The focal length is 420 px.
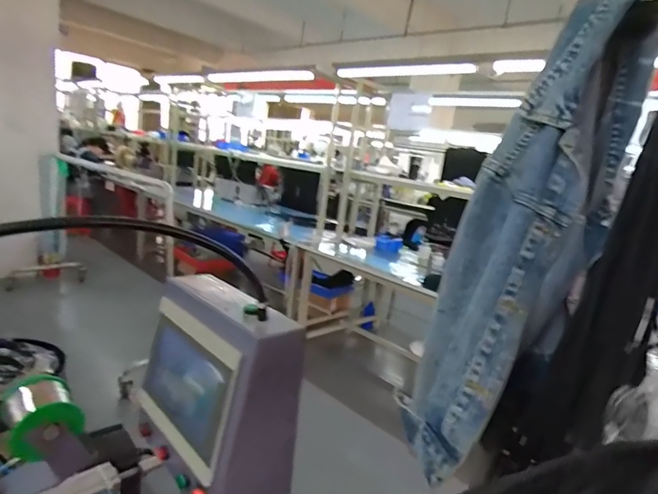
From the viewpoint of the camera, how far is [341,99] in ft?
8.055

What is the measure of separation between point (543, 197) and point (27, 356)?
3.375 ft

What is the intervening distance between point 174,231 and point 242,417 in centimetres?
20.4

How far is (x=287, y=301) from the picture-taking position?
8.298 ft

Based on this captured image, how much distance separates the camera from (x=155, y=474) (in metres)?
0.939

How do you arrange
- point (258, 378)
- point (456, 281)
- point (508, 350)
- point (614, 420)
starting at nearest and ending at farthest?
1. point (614, 420)
2. point (258, 378)
3. point (508, 350)
4. point (456, 281)

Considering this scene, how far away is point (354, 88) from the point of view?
95.32 inches

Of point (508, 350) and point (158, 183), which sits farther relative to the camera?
point (158, 183)

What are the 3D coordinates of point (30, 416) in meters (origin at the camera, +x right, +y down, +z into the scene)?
(-0.318, 0.183, 0.481)

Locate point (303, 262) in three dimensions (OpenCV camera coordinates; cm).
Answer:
(-13.9, 8.7, 252.9)

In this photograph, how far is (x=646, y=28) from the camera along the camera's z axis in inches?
18.46

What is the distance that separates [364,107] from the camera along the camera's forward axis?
8.499 ft

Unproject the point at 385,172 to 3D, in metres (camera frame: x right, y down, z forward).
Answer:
(0.352, -0.451, 2.514)

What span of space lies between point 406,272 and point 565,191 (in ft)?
6.481

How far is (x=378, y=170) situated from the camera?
246.8cm

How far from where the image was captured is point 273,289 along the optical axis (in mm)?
2708

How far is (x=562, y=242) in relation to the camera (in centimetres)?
48.3

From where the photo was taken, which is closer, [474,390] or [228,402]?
[228,402]

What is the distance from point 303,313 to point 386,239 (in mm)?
679

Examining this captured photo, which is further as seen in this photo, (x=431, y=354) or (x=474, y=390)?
(x=431, y=354)

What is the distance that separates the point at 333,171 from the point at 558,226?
2292 mm

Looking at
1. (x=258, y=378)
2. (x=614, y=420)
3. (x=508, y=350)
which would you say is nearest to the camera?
(x=614, y=420)

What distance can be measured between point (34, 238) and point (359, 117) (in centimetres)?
194.7
